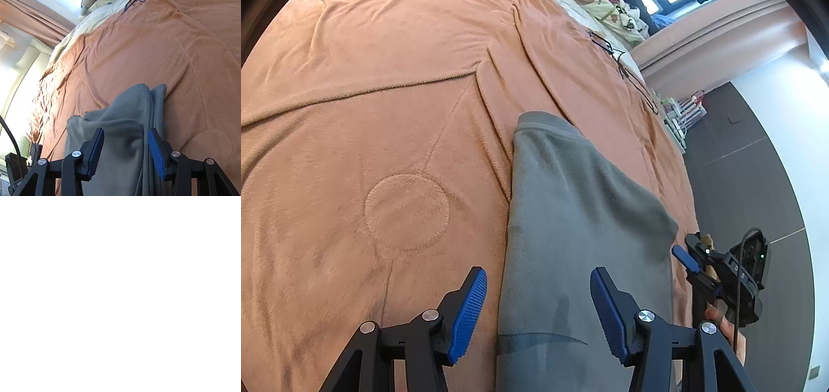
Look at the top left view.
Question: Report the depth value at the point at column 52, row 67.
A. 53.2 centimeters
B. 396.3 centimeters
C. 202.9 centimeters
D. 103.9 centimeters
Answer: D

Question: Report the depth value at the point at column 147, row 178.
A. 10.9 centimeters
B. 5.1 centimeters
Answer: A

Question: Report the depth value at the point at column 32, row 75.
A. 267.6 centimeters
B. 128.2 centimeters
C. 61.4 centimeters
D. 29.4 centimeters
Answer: B

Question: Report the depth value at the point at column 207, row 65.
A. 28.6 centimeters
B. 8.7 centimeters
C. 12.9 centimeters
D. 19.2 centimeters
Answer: C

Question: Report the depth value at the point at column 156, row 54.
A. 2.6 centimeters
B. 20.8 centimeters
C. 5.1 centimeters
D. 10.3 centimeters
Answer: B

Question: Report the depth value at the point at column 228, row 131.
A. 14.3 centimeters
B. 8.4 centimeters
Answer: B

